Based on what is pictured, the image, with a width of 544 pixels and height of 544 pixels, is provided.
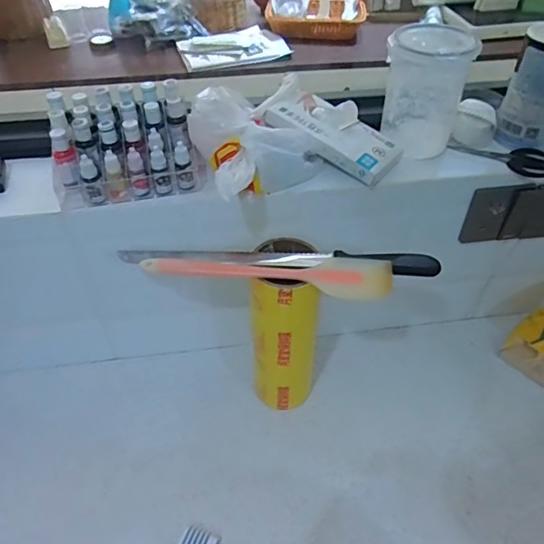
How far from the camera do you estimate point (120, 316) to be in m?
0.716

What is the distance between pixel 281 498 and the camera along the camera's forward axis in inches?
24.88

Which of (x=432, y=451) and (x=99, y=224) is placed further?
(x=432, y=451)

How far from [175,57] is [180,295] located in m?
0.884

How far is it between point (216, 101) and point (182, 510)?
508 mm

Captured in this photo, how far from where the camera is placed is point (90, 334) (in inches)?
29.16

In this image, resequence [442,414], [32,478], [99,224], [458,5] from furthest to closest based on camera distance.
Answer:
[458,5] → [442,414] → [32,478] → [99,224]

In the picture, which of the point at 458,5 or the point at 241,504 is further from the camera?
the point at 458,5

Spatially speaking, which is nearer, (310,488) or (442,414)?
(310,488)

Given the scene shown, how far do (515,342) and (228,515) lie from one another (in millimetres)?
492

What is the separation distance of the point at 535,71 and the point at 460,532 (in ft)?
1.875

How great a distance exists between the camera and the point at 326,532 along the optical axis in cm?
60.5

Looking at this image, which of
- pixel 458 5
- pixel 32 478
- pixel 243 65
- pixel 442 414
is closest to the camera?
pixel 32 478

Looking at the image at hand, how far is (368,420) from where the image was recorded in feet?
2.350

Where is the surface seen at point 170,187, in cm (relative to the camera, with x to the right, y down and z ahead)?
(-12.2, -10.2, 58.8)

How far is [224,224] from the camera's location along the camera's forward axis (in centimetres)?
62.1

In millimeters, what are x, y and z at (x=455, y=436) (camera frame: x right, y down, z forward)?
(264, 236, 701)

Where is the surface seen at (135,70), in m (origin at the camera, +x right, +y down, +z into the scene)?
(-0.342, -0.506, 1.227)

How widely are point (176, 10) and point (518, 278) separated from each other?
1118 mm

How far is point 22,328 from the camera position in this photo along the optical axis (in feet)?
2.392

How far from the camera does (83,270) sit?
0.637 metres

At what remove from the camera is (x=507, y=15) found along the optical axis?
1442mm

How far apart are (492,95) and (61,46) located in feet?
3.770
